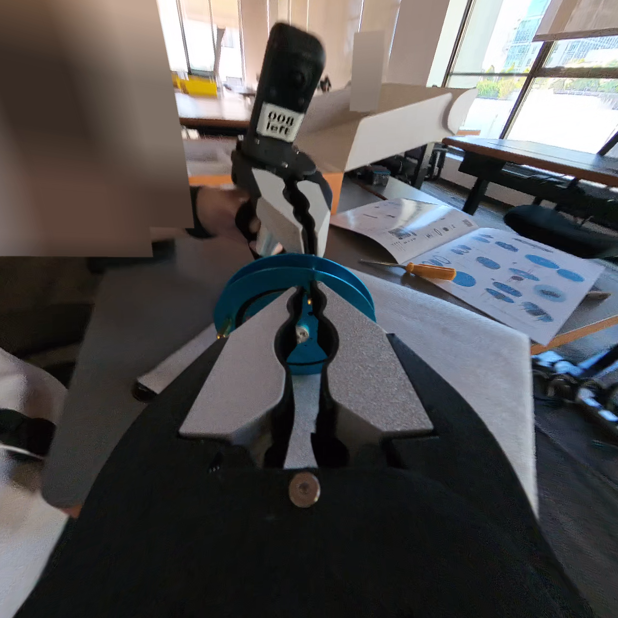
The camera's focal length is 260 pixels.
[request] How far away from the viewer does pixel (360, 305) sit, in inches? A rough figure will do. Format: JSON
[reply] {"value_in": 7}
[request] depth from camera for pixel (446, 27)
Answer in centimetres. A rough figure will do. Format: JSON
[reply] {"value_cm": 317}
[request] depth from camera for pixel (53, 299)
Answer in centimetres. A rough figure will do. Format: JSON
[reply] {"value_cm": 130}
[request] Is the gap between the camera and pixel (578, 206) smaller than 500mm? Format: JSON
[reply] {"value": false}
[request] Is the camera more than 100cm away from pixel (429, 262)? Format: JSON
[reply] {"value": false}
